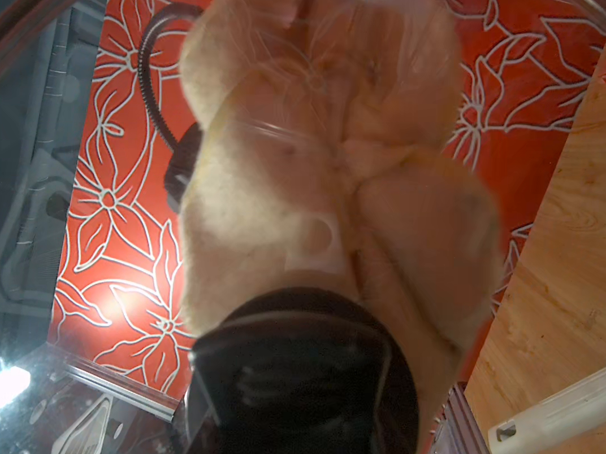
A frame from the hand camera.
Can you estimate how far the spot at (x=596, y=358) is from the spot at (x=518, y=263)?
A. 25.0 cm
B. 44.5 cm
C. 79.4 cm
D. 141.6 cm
A
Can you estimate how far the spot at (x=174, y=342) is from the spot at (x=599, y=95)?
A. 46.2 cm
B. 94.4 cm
B
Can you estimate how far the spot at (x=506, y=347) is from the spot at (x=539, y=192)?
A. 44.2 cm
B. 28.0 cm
B
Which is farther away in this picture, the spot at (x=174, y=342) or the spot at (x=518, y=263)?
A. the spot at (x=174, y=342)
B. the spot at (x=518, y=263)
A
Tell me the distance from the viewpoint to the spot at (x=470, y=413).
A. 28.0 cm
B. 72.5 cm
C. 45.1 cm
B
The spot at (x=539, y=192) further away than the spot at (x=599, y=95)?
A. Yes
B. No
A
